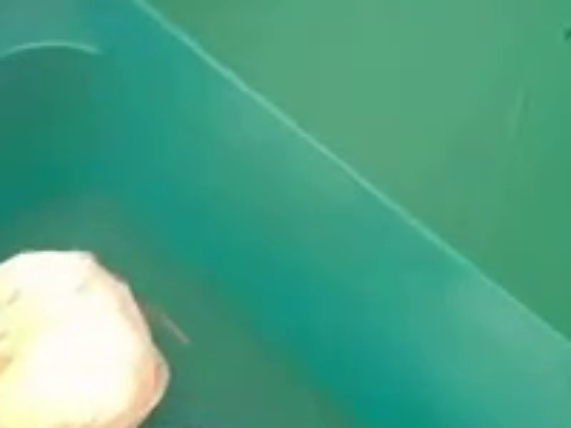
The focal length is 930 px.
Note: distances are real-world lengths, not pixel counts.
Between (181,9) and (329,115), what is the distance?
4.3 centimetres

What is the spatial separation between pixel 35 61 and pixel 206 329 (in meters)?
0.067

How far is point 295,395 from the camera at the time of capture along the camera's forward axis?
0.642ft

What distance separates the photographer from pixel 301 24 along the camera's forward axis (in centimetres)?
23.0

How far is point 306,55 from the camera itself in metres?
0.226

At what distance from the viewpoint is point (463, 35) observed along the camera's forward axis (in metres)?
0.236

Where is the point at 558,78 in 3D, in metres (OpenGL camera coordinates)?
(0.061, 0.030, -0.237)

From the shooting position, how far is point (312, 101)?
222mm

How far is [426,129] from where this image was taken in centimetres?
22.5

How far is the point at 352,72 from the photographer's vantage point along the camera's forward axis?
0.744 feet

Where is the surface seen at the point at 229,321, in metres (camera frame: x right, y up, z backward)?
(-0.012, -0.023, -0.199)

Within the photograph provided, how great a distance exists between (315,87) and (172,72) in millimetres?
66

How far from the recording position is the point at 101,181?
202 millimetres

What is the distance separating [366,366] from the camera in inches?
7.48

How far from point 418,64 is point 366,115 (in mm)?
19

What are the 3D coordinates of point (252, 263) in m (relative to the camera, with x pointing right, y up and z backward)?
(-0.007, -0.011, -0.196)
